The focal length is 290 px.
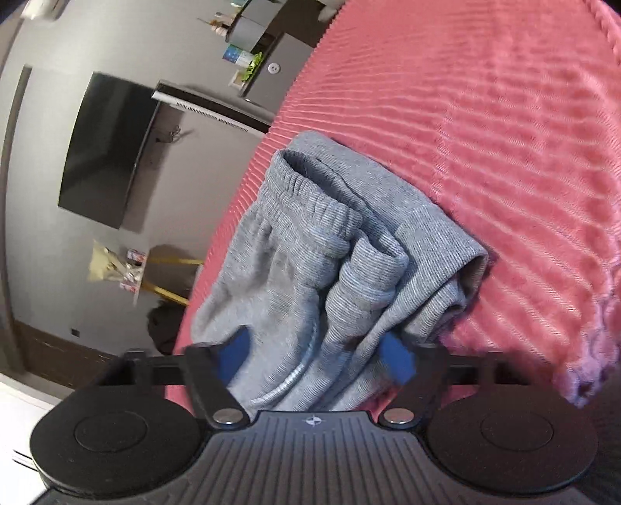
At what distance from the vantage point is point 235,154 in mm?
1860

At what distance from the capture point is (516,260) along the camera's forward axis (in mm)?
105

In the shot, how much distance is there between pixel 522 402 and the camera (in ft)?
0.170

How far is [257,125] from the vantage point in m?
1.560

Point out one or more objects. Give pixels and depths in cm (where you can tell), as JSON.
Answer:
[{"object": "yellow broom", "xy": [169, 294], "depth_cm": 184.5}, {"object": "wall-mounted dark screen", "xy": [104, 152], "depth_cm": 149.2}, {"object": "pants", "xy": [311, 241]}]

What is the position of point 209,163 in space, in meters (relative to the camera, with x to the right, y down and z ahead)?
(-0.710, -0.706, 1.854)

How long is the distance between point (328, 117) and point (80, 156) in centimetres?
203.2

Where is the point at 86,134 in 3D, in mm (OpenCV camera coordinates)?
(-1521, -877, 1363)

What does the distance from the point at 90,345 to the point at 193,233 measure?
1866 millimetres

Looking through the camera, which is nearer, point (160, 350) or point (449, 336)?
point (449, 336)

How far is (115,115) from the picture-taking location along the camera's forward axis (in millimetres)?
1390

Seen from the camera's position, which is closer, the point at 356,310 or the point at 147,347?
the point at 356,310

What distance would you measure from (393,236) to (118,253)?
2.468 meters

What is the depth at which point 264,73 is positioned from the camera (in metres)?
1.235

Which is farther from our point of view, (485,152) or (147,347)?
(147,347)

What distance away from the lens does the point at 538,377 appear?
0.080m

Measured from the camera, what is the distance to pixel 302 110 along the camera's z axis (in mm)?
434

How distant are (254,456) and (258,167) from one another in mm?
561
